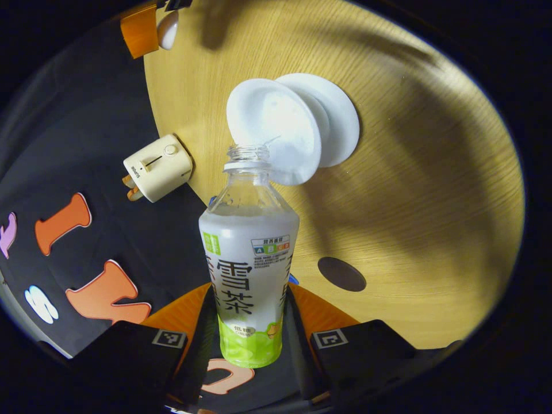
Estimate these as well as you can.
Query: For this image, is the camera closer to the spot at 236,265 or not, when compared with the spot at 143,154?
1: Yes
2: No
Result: 1
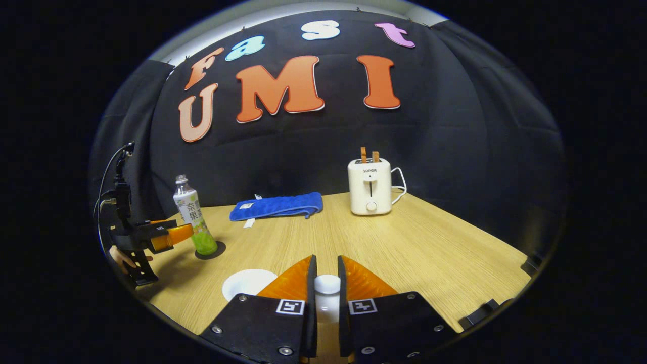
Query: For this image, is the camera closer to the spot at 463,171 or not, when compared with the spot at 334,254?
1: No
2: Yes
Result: 1
